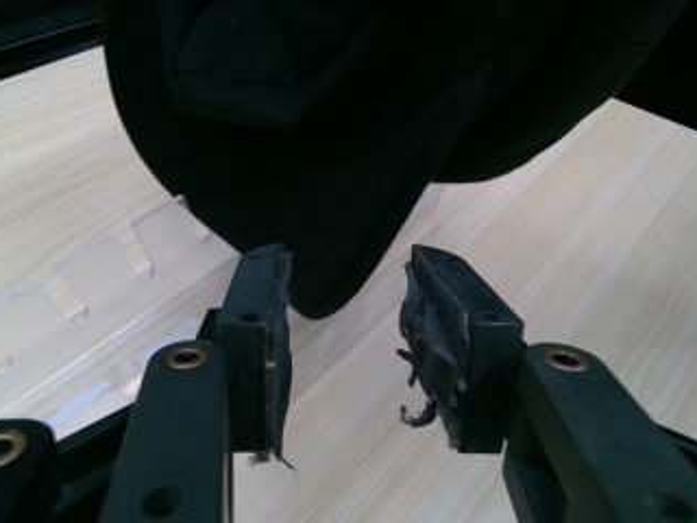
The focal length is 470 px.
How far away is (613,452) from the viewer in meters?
0.057

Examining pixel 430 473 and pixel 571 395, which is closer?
pixel 571 395

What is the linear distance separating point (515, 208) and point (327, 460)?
22.6 cm

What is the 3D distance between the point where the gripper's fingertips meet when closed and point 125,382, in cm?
17.3

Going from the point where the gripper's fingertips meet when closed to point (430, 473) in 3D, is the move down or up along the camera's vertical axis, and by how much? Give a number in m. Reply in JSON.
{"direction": "down", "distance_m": 0.094}

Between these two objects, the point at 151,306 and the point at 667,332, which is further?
the point at 667,332

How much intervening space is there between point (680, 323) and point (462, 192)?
0.155 metres

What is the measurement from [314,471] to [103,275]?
0.449 feet

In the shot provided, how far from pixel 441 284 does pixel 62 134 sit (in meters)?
0.385

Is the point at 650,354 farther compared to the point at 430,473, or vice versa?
the point at 650,354

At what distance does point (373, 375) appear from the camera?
255mm

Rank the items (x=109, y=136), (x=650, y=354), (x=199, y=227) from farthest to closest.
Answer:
(x=109, y=136) → (x=650, y=354) → (x=199, y=227)

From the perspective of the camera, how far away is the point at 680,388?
0.879 ft

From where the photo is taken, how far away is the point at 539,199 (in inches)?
14.20

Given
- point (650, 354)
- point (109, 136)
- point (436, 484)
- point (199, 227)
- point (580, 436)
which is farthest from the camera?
point (109, 136)

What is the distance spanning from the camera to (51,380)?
224mm

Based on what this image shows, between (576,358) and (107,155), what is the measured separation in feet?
1.208

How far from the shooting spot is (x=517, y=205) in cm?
35.3

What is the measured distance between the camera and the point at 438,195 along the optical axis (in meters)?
0.348

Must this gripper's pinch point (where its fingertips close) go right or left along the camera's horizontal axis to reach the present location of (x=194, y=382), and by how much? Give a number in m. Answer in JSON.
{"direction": "left", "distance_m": 0.022}

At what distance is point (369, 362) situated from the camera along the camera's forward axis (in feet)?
0.852

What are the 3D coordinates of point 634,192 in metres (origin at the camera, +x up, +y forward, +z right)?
(0.052, 0.378, 0.217)

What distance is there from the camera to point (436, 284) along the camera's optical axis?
9.6 centimetres

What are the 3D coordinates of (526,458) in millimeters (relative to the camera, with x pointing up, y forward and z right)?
(-31, 76, 27)

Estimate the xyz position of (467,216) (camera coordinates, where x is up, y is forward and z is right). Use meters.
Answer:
(0.032, 0.342, 0.083)

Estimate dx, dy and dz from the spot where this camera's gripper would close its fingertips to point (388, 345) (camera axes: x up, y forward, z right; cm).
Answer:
(-4.1, 15.5, 2.1)

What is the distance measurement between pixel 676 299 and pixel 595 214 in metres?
0.078
